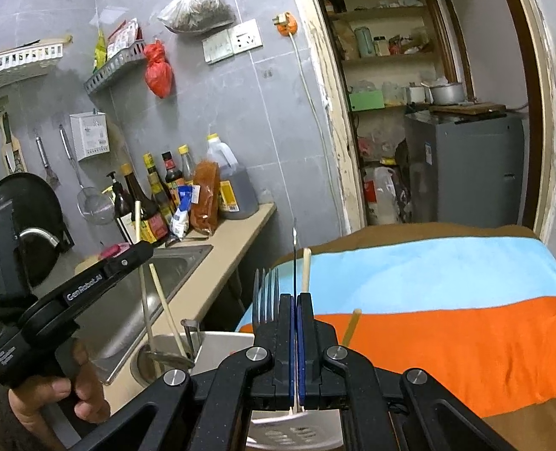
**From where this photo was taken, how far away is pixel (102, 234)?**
75.2 centimeters

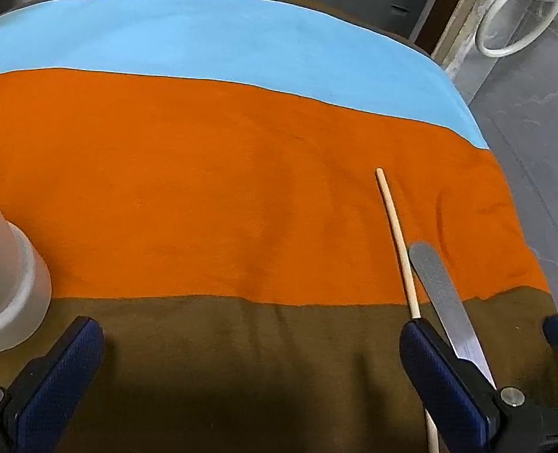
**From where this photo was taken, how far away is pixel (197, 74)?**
23.0 centimeters

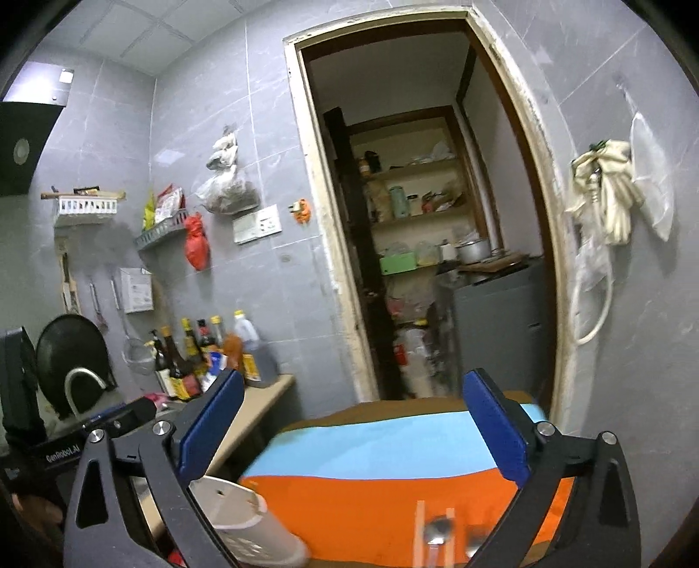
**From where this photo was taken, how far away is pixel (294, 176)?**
75.2 centimeters

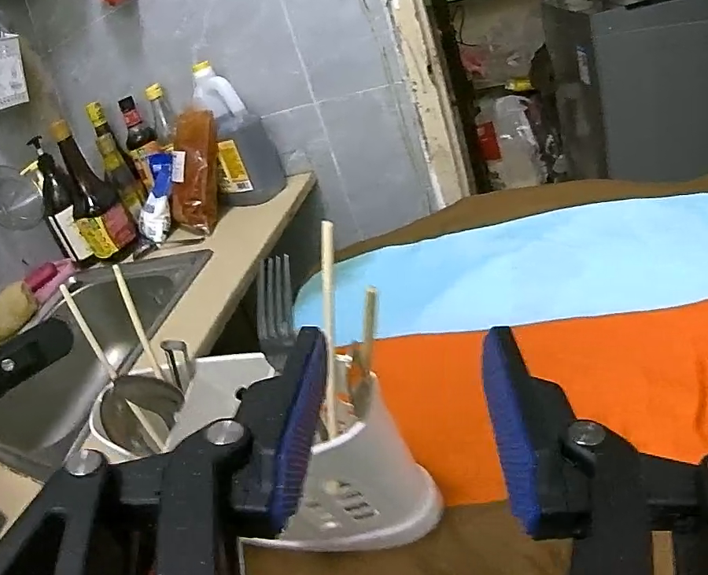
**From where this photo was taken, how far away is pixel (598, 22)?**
85.4 centimeters

